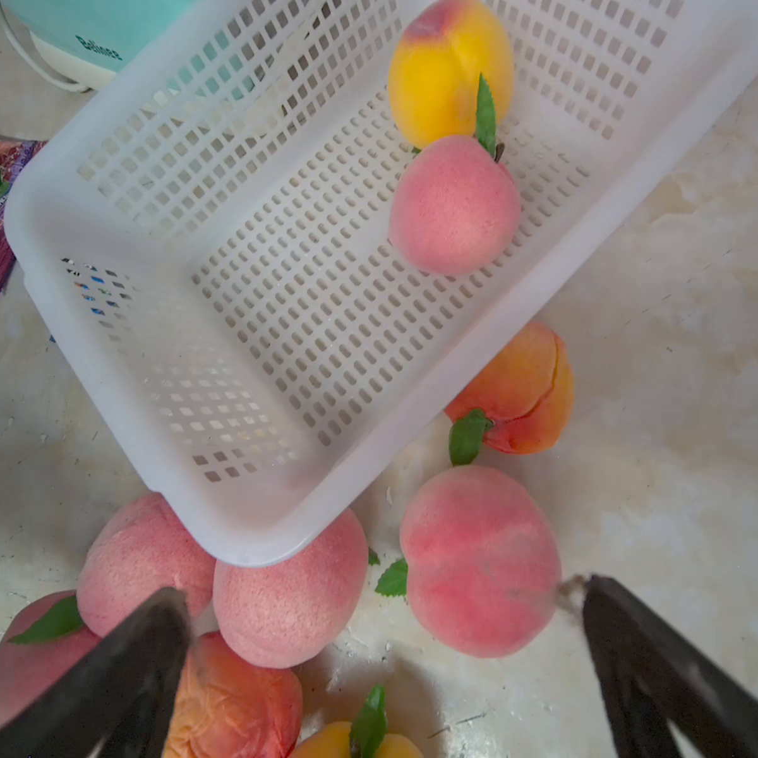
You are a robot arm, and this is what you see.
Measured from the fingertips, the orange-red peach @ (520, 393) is six inches away.
